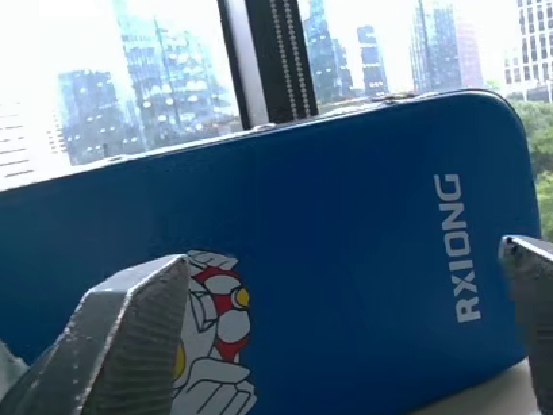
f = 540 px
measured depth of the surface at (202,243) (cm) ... 22
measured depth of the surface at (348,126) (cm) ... 23
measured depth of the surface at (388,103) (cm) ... 24
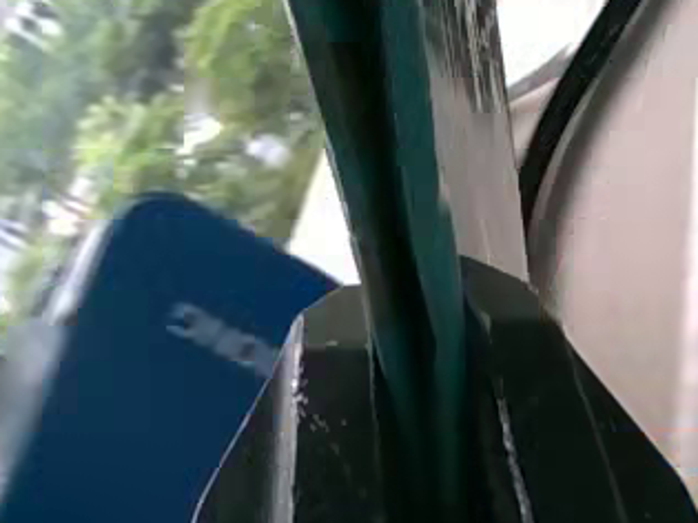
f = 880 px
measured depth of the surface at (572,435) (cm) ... 6
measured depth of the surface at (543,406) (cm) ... 7
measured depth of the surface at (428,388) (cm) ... 7
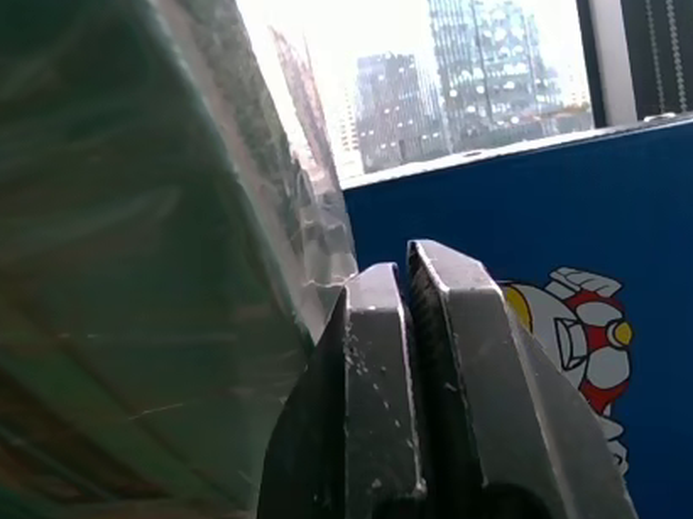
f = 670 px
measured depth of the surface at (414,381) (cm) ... 7
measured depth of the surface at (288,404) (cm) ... 7
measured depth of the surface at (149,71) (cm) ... 7
